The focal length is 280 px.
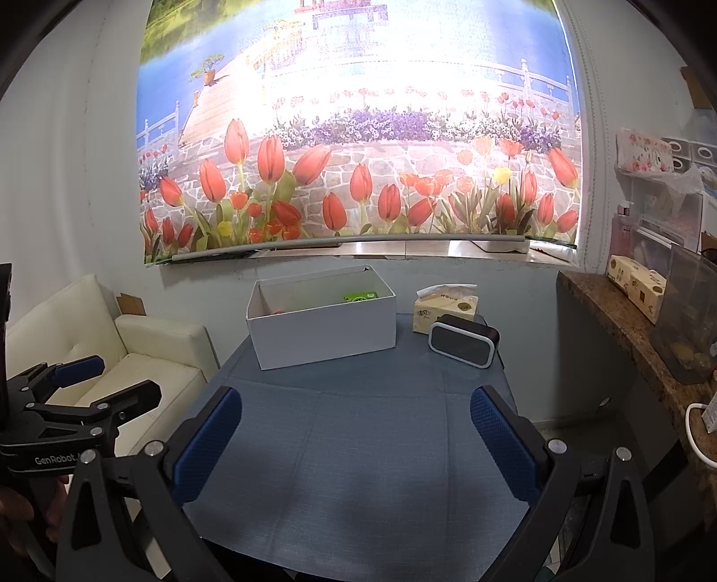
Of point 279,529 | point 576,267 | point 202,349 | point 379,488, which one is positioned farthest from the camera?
point 202,349

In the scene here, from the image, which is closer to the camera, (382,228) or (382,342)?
(382,342)

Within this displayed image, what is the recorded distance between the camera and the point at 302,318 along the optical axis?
0.495 m

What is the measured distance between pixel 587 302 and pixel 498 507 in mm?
517

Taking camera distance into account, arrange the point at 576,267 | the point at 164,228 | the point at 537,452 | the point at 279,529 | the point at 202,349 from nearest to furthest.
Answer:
the point at 537,452
the point at 279,529
the point at 576,267
the point at 164,228
the point at 202,349

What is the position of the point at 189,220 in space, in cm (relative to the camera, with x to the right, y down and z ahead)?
(-51.9, -27.8, 72.6)

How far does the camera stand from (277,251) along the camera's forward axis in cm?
81.8

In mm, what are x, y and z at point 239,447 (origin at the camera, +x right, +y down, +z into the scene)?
(-175, 212, 358)

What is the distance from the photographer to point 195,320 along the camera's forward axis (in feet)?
3.213

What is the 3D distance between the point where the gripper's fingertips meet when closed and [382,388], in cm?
36.0

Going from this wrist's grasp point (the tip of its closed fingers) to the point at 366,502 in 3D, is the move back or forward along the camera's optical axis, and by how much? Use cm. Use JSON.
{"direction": "forward", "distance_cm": 15.1}

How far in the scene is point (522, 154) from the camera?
54.3cm

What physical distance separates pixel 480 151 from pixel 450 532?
76.5 centimetres

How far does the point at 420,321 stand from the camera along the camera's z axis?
1.955 feet

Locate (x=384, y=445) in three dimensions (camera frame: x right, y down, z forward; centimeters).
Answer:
(4.4, 19.6, 36.2)

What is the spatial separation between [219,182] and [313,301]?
44.5 centimetres

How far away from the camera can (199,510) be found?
0.251 m

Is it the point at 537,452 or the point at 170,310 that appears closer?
the point at 537,452

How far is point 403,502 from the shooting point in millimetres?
275

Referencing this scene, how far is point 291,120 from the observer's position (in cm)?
57.0

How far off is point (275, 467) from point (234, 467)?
6.3 cm

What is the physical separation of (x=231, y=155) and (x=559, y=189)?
93.1 cm

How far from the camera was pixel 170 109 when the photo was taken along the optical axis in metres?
0.559

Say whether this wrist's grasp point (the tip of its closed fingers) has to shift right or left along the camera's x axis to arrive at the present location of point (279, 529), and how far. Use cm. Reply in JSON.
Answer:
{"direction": "left", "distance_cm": 9.1}

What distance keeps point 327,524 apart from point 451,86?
0.878 metres

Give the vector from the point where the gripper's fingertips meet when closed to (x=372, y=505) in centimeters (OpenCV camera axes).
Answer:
(2.1, 20.5, 14.7)
